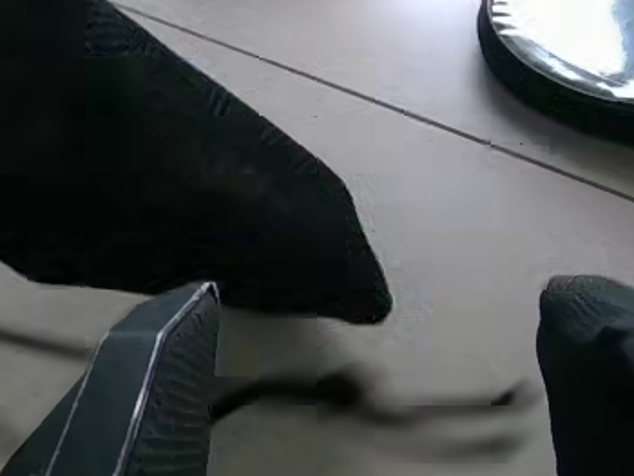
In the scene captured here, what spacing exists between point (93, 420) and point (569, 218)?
222mm

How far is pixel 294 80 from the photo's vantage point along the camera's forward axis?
1.112 ft

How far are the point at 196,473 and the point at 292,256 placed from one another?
111 millimetres

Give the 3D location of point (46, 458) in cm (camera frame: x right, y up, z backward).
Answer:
(-2.4, -2.0, -6.2)

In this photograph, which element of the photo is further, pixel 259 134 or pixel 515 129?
pixel 515 129

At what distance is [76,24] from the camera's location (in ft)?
0.565

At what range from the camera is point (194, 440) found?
0.265 ft

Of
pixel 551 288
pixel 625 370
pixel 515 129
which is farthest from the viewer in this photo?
pixel 515 129

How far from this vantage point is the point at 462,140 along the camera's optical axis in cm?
29.5

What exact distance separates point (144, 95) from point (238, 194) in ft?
0.109

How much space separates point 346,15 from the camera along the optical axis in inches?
14.94

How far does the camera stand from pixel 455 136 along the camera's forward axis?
0.978 ft

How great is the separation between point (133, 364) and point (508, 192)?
0.718 ft

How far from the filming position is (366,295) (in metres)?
0.205

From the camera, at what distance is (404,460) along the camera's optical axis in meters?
0.192

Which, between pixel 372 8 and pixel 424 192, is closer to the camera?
pixel 424 192

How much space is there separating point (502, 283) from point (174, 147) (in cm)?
12.0

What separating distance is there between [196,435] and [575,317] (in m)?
0.047

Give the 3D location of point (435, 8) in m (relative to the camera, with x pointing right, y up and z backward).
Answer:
(0.062, 0.120, -0.377)

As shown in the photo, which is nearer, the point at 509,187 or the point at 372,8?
the point at 509,187

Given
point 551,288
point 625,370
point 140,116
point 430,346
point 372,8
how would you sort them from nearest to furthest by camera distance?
point 625,370 → point 551,288 → point 140,116 → point 430,346 → point 372,8

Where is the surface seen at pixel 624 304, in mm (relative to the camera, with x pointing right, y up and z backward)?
(35, -8, -82)

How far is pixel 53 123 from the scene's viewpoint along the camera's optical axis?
0.562ft
